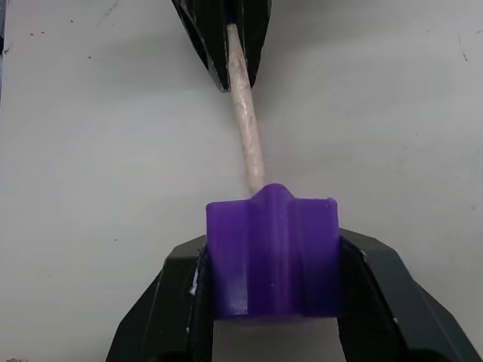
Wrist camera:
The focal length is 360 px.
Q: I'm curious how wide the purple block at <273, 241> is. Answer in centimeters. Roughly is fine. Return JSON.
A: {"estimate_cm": 3}
